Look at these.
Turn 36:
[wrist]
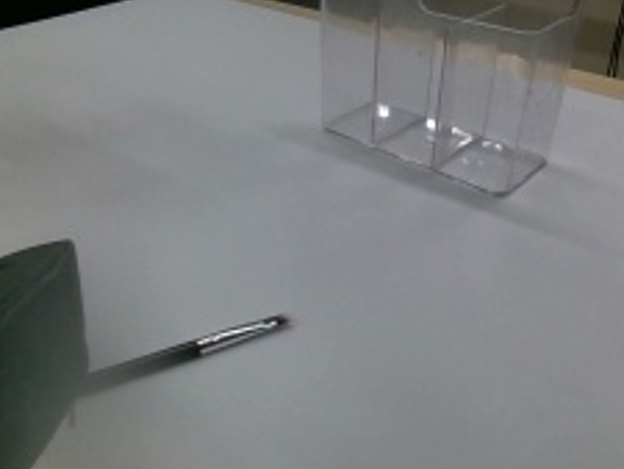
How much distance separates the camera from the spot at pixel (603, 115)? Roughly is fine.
~39 centimetres

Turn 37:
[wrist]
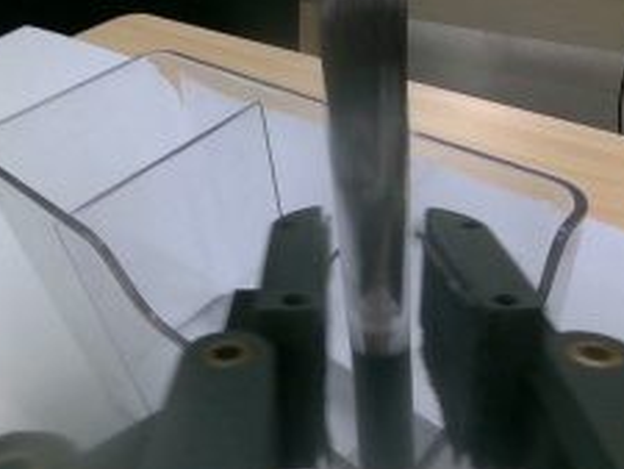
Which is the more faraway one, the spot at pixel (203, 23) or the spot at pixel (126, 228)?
the spot at pixel (203, 23)

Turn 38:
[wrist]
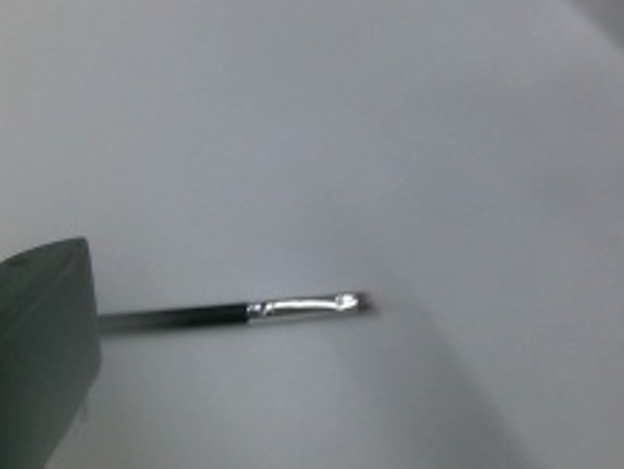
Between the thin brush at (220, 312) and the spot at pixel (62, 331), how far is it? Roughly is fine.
~9 centimetres

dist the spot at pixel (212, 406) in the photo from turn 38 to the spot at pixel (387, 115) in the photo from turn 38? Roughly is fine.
~10 centimetres

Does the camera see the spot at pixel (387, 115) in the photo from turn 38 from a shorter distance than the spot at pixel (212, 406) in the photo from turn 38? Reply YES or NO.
NO

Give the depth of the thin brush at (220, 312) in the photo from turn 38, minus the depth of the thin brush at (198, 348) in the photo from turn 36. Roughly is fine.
-5 centimetres

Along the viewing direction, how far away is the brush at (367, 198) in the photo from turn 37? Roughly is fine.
~9 centimetres

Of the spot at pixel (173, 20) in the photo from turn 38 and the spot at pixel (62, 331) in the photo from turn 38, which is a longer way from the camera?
the spot at pixel (173, 20) in the photo from turn 38

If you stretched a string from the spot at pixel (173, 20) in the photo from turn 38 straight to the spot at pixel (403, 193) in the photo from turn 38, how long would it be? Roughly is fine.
~11 centimetres

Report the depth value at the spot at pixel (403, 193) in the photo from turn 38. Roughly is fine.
~18 centimetres

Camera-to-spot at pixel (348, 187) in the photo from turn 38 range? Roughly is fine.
~19 centimetres

